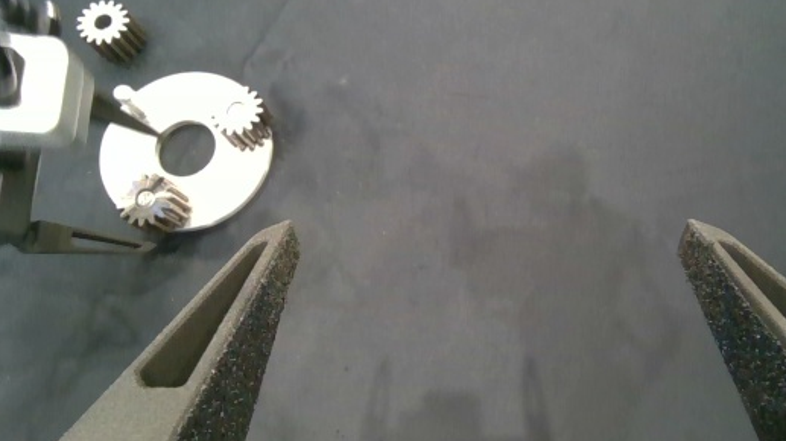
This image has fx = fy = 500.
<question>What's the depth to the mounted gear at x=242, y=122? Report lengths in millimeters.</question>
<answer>About 392 millimeters.</answer>
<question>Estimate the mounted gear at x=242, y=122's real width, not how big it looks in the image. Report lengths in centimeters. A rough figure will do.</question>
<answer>Somewhere near 4 centimeters.</answer>
